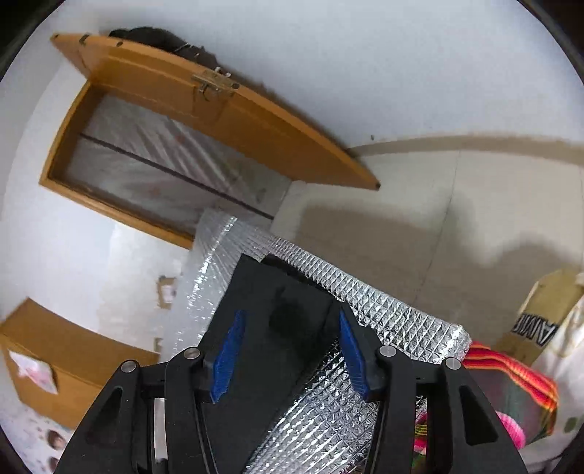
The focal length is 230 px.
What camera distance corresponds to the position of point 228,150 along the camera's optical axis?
1.662 metres

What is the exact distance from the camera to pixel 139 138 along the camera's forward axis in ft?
4.287

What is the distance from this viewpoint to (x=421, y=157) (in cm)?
85.0

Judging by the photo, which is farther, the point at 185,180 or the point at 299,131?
the point at 185,180

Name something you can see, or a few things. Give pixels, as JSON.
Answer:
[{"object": "cardboard box", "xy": [540, 314]}]

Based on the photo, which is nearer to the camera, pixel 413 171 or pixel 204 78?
pixel 204 78

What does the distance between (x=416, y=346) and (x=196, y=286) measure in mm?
383

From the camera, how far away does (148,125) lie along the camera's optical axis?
1.307m

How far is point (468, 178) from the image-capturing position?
24.75 inches

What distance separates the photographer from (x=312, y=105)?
91.4 cm

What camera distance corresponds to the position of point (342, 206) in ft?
4.079

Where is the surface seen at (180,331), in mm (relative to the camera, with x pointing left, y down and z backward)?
(229, 168, -405)

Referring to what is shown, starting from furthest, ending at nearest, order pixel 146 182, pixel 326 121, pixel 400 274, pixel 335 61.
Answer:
pixel 146 182, pixel 326 121, pixel 400 274, pixel 335 61

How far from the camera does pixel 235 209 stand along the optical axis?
182.0cm

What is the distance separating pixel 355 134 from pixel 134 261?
5.278 ft

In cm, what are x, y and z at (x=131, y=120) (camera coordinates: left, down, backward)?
(126.4, -103.5, -122.3)

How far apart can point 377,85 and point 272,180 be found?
1372mm

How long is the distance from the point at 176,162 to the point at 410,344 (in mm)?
1861
